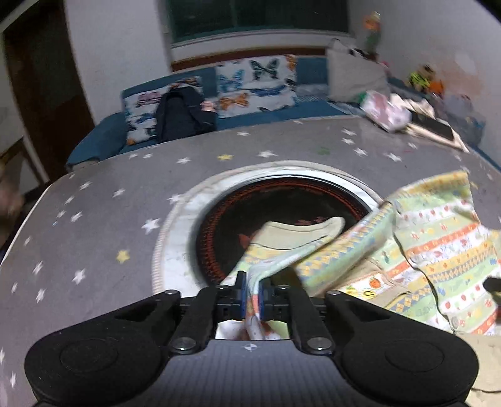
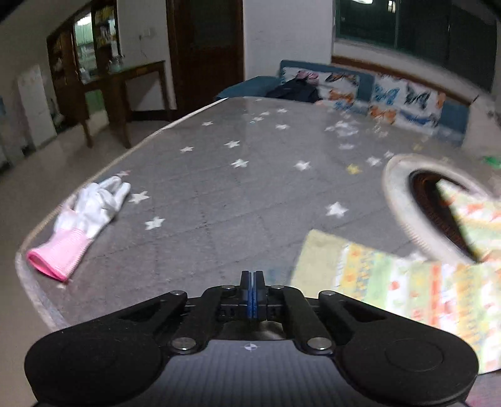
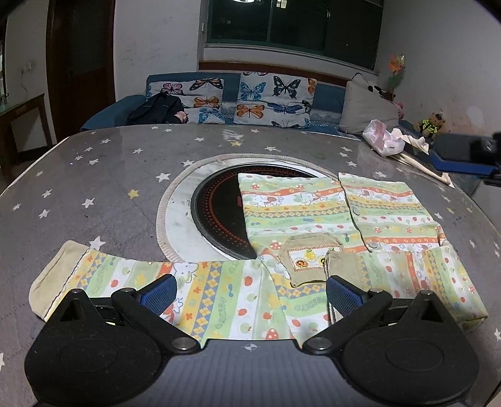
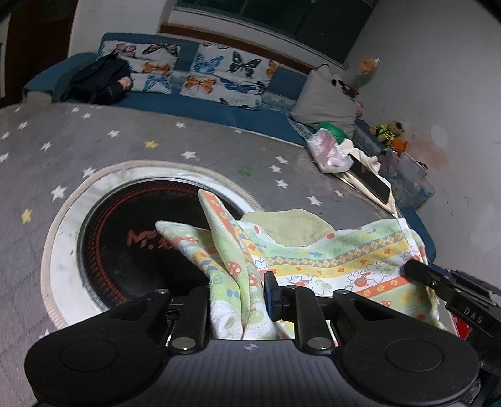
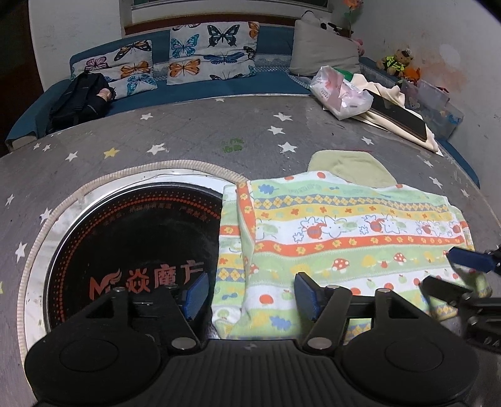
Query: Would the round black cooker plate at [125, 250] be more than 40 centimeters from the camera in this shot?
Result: No
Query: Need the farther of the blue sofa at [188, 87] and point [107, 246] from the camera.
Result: The blue sofa at [188, 87]
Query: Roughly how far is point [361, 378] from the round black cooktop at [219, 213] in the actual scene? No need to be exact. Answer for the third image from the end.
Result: About 28 centimeters
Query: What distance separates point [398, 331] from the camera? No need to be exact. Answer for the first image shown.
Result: About 6 centimeters
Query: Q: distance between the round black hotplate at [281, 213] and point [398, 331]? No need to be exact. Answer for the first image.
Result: About 25 centimeters
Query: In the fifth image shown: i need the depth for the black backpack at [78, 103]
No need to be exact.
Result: About 84 centimeters
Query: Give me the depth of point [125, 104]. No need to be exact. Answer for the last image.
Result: About 109 centimeters
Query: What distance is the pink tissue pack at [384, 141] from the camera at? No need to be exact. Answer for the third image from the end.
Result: About 52 centimeters
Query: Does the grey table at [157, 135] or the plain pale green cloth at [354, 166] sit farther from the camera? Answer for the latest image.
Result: The grey table
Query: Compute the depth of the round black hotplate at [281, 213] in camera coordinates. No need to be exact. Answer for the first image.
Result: About 31 centimeters
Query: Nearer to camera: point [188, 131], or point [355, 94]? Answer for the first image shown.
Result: Point [188, 131]
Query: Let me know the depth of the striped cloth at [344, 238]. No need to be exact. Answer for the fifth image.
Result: About 20 centimeters
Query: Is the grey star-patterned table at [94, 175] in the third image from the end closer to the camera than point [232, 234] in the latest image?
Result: No
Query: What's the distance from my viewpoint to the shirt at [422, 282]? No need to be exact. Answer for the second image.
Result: About 17 centimeters
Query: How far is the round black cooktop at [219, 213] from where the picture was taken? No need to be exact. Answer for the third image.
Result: About 31 centimeters
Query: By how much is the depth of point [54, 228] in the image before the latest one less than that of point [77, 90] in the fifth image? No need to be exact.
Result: 65 centimeters
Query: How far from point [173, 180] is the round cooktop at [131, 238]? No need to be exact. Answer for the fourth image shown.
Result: About 13 centimeters
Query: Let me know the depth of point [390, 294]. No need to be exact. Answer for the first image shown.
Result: About 18 centimeters
